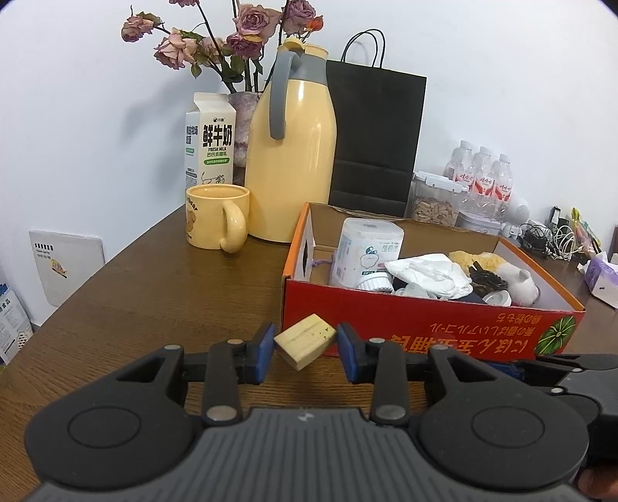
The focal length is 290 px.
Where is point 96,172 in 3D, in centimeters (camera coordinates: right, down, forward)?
(-60.5, -24.7, 64.1)

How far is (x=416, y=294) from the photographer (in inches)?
9.62

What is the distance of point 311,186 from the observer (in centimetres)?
42.3

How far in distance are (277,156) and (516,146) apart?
0.67m

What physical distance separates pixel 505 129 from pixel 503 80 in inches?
5.45

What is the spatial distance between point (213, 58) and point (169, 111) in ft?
0.73

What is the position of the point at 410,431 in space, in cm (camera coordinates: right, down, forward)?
(2.3, 3.9, 5.4)

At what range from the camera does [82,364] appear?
174 mm

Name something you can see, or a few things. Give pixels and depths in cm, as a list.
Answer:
- carton [210, 139]: 45.3 cm
- small wooden block [304, 340]: 14.5 cm
- worktop [154, 293]: 28.4 cm
- yellow mug [216, 216]: 37.2 cm

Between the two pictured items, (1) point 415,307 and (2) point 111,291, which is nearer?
(1) point 415,307

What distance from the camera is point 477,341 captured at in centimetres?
21.6

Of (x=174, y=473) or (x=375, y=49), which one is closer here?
(x=174, y=473)

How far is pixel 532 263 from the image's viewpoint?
1.033 feet

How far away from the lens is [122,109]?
0.57 metres

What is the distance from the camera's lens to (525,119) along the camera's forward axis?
554 millimetres

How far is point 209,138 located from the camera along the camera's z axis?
0.45m

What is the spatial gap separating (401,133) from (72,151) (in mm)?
900

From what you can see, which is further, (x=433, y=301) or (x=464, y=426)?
(x=433, y=301)
